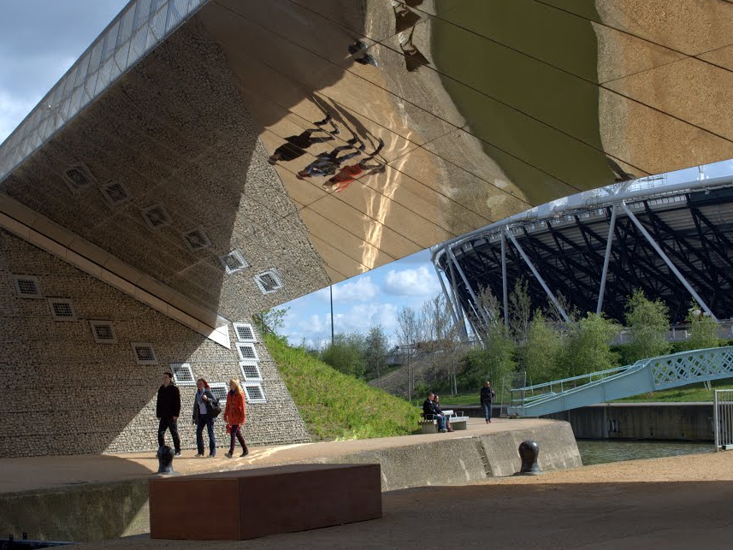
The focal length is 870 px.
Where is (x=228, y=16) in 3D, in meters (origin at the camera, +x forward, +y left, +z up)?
(9.95, 1.58, 2.97)

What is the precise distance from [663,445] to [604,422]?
18.7 feet

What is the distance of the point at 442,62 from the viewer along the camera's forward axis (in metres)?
9.99

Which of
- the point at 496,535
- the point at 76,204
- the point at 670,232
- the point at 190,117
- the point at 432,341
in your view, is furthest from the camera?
the point at 432,341

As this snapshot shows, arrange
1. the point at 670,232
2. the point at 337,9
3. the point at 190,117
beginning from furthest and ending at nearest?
the point at 670,232, the point at 190,117, the point at 337,9

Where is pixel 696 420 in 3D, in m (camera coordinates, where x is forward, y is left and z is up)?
(30.07, -11.43, -5.03)

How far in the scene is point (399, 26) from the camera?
31.3 feet

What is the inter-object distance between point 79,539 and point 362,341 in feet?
199

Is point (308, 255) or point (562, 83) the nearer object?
point (562, 83)

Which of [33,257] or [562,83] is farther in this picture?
[33,257]

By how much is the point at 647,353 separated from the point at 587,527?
39845mm

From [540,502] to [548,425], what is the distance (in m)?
11.9

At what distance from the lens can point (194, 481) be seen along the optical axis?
25.4 feet

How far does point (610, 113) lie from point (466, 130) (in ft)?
6.47

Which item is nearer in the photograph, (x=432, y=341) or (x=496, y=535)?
(x=496, y=535)

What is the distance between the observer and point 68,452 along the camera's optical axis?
1654 cm

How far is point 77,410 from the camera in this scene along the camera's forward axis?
17.0 meters

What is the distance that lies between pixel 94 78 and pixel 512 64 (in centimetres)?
620

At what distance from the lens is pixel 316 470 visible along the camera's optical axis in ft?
27.3

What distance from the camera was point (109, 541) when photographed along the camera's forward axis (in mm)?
8459

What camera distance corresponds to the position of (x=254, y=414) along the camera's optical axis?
789 inches

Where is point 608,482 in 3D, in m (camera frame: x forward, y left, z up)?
(12.71, -3.54, -3.04)

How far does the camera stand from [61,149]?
14141 mm
